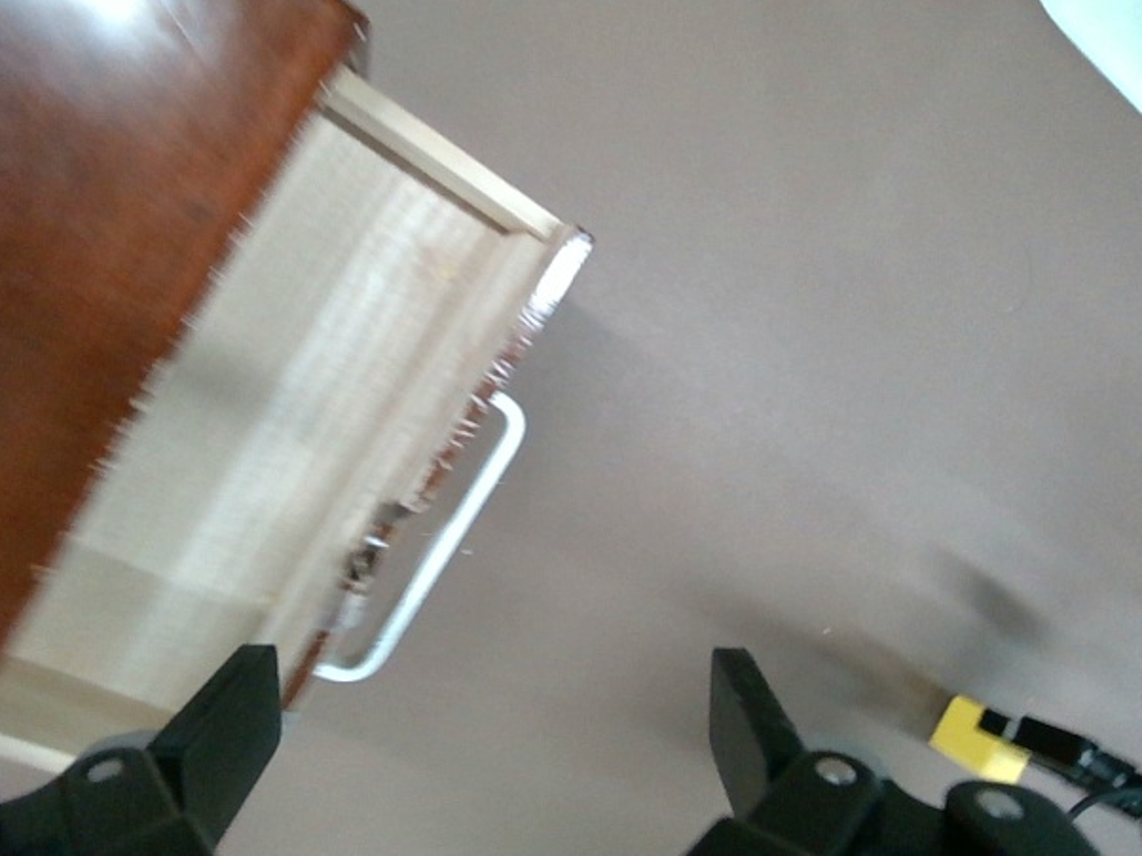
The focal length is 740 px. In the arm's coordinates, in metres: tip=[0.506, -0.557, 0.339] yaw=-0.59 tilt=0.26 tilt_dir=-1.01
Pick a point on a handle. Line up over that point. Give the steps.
Handle: pixel (503, 458)
Spot straight below the gripper: (429, 488)
Error right in the image ~ 0.066 m
Error up in the image ~ -0.040 m, ignoring height (the point only appears above the landing spot because of the viewpoint)
Image right, in the arm's axes = (cos(yaw), sin(yaw)) = (cos(-0.59), sin(-0.59)) = (0.831, -0.556)
Image up, in the arm's axes = (-sin(yaw), cos(yaw)) = (0.556, 0.831)
Move = error right * image right + error up * image up = 0.066 * (0.831, -0.556) + (-0.040) * (0.556, 0.831) = (0.033, -0.070) m
Goal = tip + move = (0.506, -0.557) + (0.033, -0.070) = (0.539, -0.627) m
Length of the move = sqrt(0.033**2 + (-0.070)**2) = 0.077 m
Lined up already (within 0.02 m)? 0.077 >= 0.02, so no
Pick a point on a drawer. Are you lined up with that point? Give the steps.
Drawer: pixel (376, 300)
Spot straight below the gripper: (429, 488)
Error right in the image ~ -0.015 m
Error up in the image ~ 0.077 m
Image right, in the arm's axes = (cos(yaw), sin(yaw)) = (cos(-0.59), sin(-0.59)) = (0.831, -0.556)
Image up, in the arm's axes = (-sin(yaw), cos(yaw)) = (0.556, 0.831)
Move = error right * image right + error up * image up = -0.015 * (0.831, -0.556) + 0.077 * (0.556, 0.831) = (0.030, 0.072) m
Goal = tip + move = (0.506, -0.557) + (0.030, 0.072) = (0.536, -0.485) m
Length of the move = sqrt(0.030**2 + 0.072**2) = 0.078 m
Lined up (within 0.02 m)? 0.078 >= 0.02, so no
